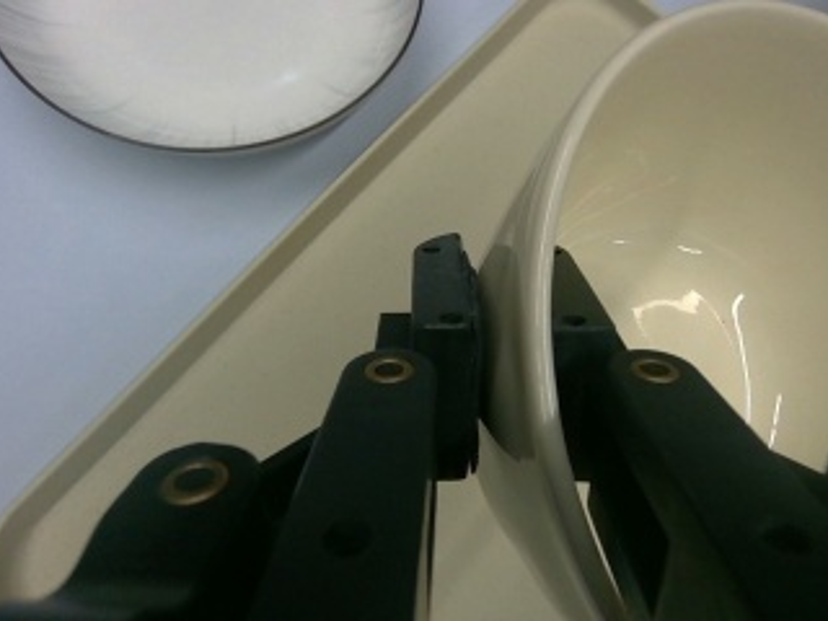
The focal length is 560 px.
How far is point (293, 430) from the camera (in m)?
0.220
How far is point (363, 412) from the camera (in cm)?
6.1
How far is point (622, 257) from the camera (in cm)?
14.0
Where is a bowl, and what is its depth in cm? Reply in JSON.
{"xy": [182, 73], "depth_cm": 24.9}
